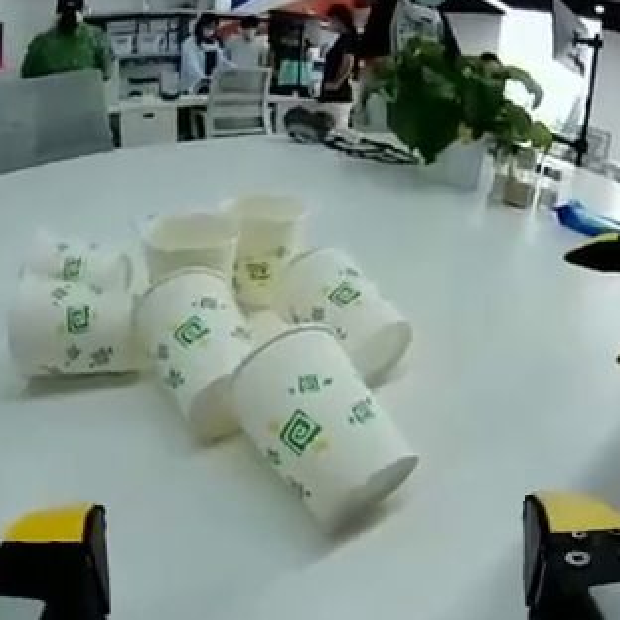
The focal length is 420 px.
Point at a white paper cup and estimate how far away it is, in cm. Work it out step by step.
Pixel: (326, 291)
Endpoints: (291, 266), (402, 353)
Size in pixels = √((402 − 291)² + (353 − 266)²) = 141 px
True size ≈ 9.7 cm
Depth = focal length × true size ÷ size in pixels = 420 × 9.7 ÷ 141 = 28.9 cm
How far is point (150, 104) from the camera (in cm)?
252.6
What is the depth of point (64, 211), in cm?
55.1
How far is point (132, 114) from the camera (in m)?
2.40
